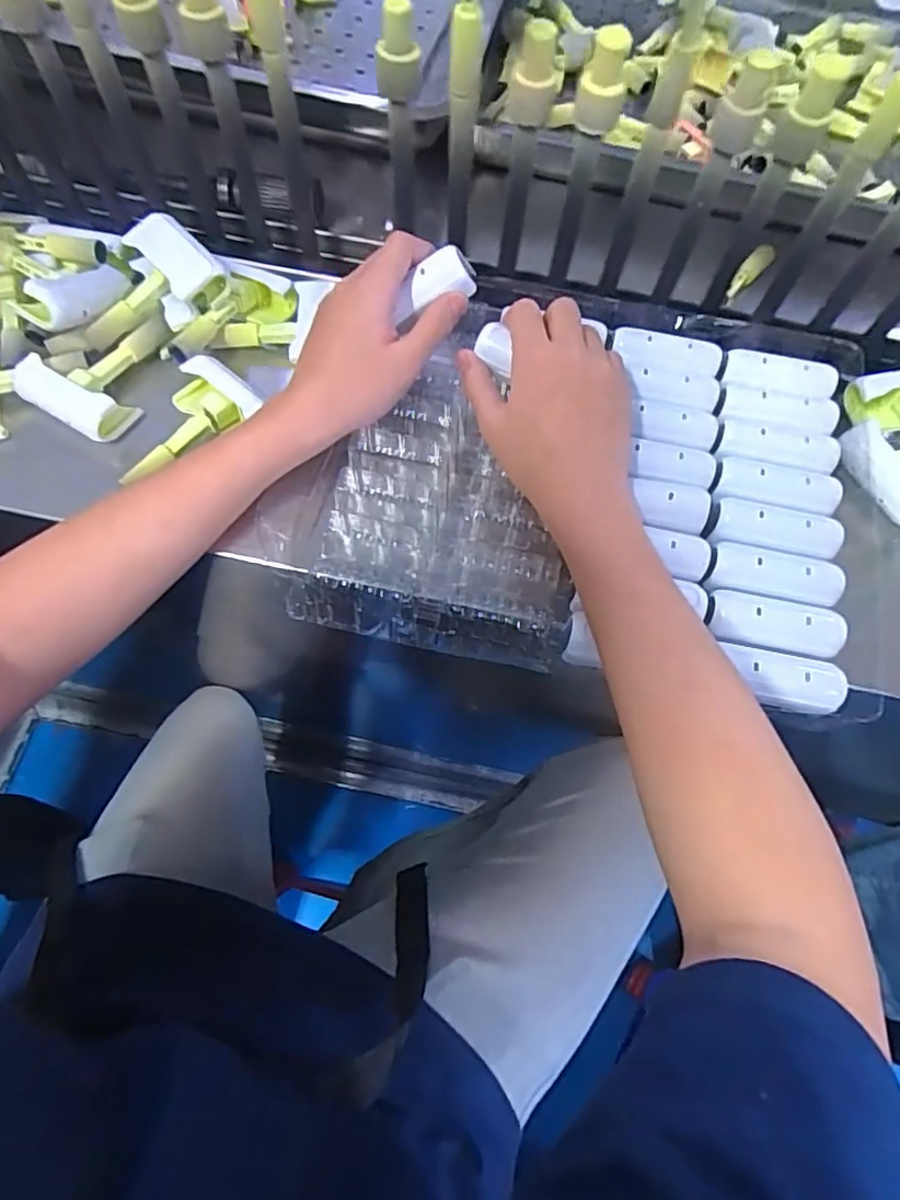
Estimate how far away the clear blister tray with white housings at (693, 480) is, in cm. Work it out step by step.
Endpoints: (297, 536), (848, 629)
True size ≈ 37.1 cm
Size in the image = √((848 − 297)² + (629 − 536)²) = 559 px
Focal length ≈ 640 px
Distance = focal length × true size / size in the image = 640 × 37.1 / 559 = 42.5 cm
